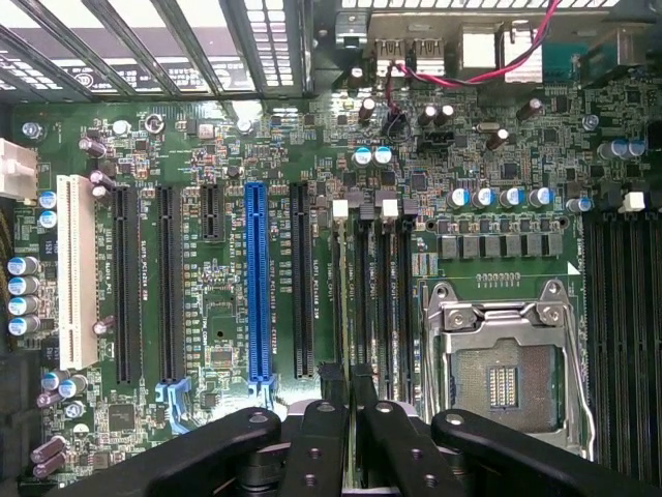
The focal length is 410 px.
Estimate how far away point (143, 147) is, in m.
0.193
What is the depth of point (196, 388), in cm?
19.3
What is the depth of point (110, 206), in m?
0.190
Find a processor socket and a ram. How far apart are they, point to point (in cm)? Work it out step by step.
Processor socket: at (507, 373), depth ≈ 19.5 cm
Ram: at (343, 312), depth ≈ 19.4 cm
Gap across the image ≈ 8.4 cm
Depth gap = 19.5 - 19.4 = 0.1 cm
Straight-line distance = √(gap across the image² + depth gap²) = √(8.4² + 0.1²) = 8.4 cm
